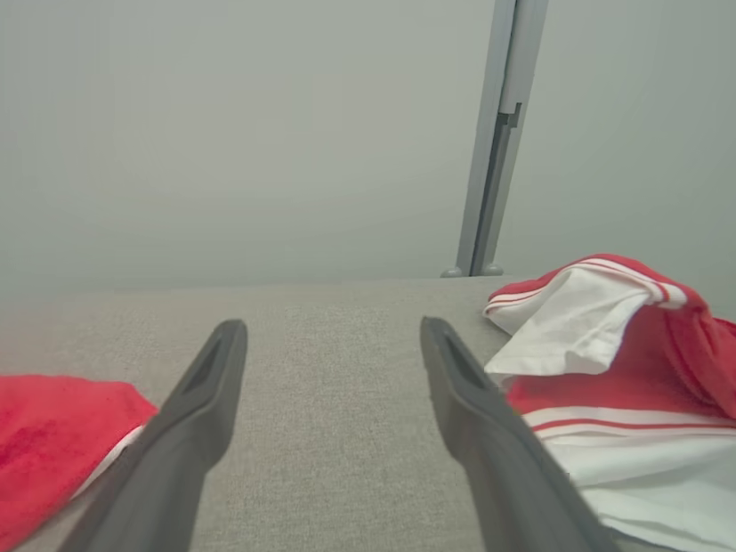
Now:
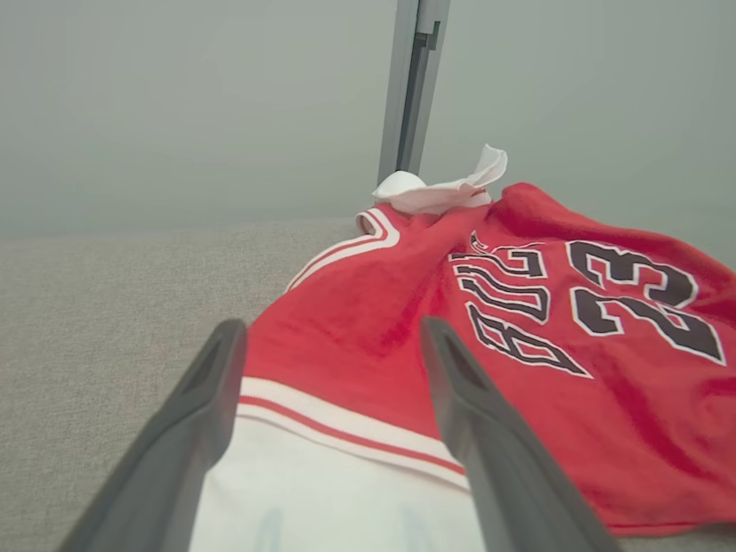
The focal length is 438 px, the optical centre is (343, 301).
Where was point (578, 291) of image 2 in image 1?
hidden
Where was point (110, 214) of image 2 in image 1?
[223, 269]
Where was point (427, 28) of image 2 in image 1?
[509, 108]
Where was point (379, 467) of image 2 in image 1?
hidden
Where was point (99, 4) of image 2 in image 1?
[233, 101]
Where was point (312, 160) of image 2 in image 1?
[400, 225]
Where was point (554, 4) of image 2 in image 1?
[629, 84]
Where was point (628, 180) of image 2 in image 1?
[711, 243]
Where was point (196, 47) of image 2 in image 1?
[307, 132]
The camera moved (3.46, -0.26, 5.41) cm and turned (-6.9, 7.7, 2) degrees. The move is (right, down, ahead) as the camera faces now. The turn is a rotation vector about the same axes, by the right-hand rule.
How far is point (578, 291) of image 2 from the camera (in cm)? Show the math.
In image 1: hidden, so can't triangulate
Estimated depth ≈ 25.6 cm
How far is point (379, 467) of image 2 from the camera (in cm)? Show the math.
In image 1: hidden, so can't triangulate
Estimated depth ≈ 16.2 cm
